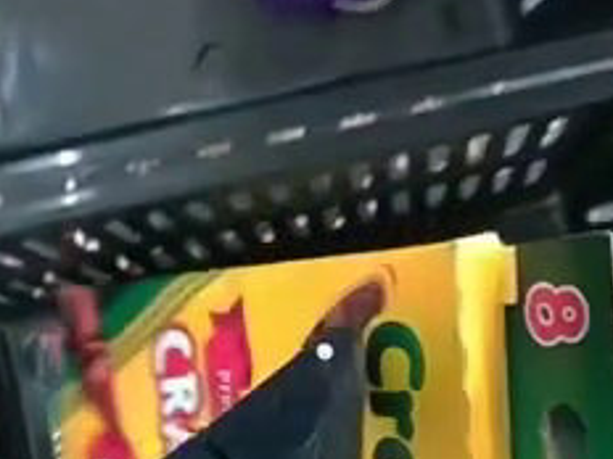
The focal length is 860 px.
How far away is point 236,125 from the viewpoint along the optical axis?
144mm

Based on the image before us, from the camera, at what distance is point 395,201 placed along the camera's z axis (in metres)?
0.169

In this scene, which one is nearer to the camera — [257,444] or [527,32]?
[257,444]

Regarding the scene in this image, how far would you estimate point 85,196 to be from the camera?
141 millimetres

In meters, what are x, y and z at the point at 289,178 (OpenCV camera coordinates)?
(-0.002, -0.009, 0.145)

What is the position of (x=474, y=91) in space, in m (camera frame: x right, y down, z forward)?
(0.028, -0.023, 0.141)

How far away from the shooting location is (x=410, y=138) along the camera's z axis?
141mm

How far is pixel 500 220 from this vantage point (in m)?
0.191

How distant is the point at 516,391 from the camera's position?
0.102 m

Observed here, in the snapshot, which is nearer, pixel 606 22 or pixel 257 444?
pixel 257 444

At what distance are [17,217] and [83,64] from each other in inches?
2.42

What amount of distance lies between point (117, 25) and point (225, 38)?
23 millimetres

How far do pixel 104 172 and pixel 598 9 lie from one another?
0.090m

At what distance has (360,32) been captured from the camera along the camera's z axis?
0.191 m

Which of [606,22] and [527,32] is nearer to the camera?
[606,22]

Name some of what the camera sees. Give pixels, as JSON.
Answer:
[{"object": "yellow-and-green crayon box", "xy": [474, 323]}]

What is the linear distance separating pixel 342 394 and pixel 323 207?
0.254ft

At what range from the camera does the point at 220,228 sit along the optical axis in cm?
16.3
